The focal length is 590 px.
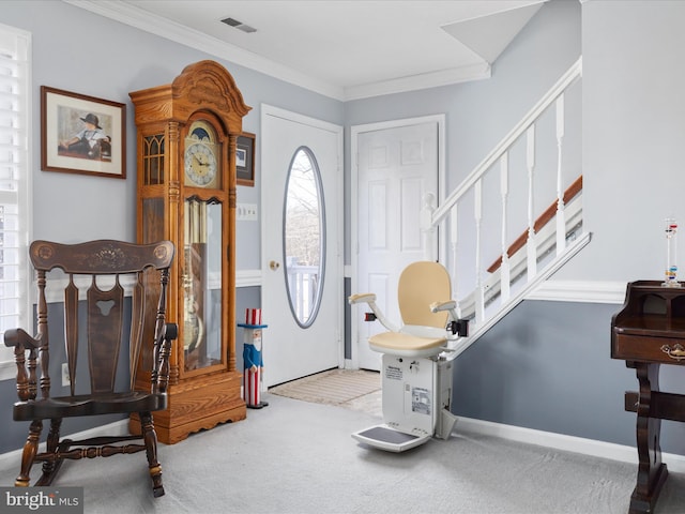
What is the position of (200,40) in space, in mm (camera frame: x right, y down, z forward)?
(-941, -1439, 3887)

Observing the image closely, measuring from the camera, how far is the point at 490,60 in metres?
4.46

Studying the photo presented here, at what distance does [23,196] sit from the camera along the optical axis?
2.95m

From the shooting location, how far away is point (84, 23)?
10.6 feet

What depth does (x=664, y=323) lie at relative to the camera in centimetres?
248

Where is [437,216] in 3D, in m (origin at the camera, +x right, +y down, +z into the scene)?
(0.57, -0.24, 3.53)

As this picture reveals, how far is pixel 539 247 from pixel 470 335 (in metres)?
0.80

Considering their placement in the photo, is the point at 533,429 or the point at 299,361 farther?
the point at 299,361

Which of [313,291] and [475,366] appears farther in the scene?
[313,291]

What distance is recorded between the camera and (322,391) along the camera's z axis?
14.7ft

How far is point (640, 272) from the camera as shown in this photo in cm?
292

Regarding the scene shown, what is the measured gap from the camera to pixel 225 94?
3586 millimetres

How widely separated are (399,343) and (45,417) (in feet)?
5.68

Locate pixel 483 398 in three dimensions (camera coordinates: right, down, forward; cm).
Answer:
(82, 83, 341)

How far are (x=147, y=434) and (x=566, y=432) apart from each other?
2161 millimetres

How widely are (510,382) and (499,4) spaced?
2.21m

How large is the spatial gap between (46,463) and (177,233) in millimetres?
1317

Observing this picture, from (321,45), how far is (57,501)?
10.5ft

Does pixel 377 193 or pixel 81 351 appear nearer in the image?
pixel 81 351

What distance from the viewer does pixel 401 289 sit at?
3.52m

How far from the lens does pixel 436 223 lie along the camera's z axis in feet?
11.6

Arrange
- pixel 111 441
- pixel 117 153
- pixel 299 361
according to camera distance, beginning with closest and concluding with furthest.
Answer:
pixel 111 441
pixel 117 153
pixel 299 361

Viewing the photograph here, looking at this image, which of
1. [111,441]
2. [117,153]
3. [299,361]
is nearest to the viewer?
[111,441]
